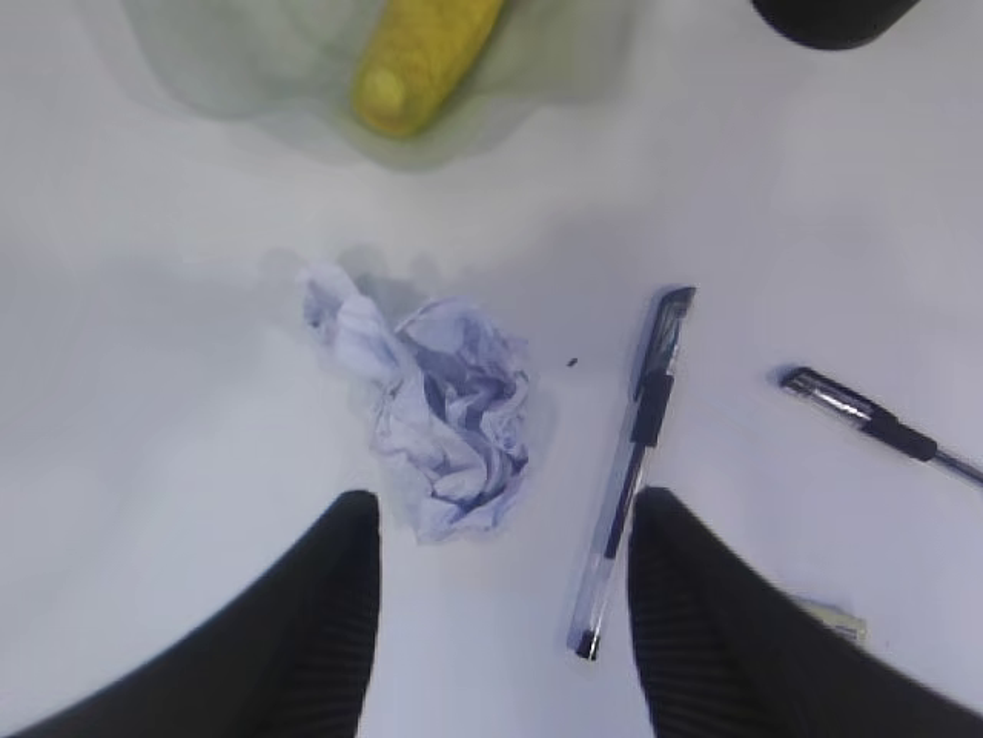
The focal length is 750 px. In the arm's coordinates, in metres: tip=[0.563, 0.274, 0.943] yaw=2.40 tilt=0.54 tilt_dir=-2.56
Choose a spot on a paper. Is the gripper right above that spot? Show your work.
Paper: pixel (447, 417)
Spot straight below the gripper: (439, 497)
Gap right in the picture ~ 0.000 m
Gap up in the picture ~ 0.026 m
Picture right, in the arm's axes = (cos(yaw), sin(yaw)) = (cos(2.40), sin(2.40)) = (-0.737, 0.675)
Picture up, in the arm's axes = (-sin(yaw), cos(yaw)) = (-0.675, -0.737)
Move = gap right * picture right + gap up * picture up = 0.000 * (-0.737, 0.675) + 0.026 * (-0.675, -0.737) = (-0.018, -0.019) m
Target = tip + move = (0.563, 0.274) + (-0.018, -0.019) = (0.545, 0.255) m
Distance to move = sqrt((-0.018)**2 + (-0.019)**2) = 0.026 m
Lined up (within 0.02 m)? 0.026 >= 0.02, so no
